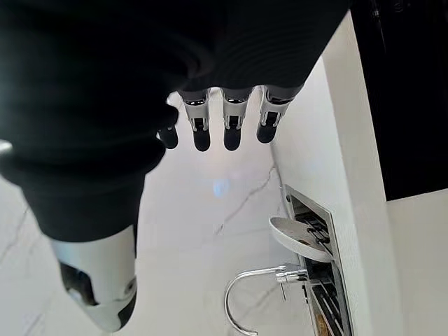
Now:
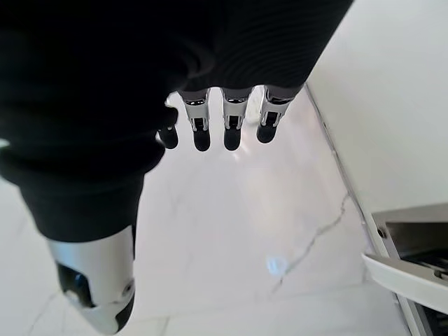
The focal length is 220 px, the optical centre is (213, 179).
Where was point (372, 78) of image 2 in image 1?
hidden
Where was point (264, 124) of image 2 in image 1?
on the gripper
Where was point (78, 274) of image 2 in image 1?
on the gripper
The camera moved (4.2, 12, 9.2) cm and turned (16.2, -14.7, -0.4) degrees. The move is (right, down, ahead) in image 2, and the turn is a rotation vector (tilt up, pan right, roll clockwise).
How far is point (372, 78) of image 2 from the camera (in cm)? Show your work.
Same point in image 1: hidden, so can't triangulate
Estimated depth ≈ 36.2 cm
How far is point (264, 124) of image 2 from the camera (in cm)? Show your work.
Same point in image 1: it moves with the camera, so can't triangulate
Estimated depth ≈ 20.5 cm
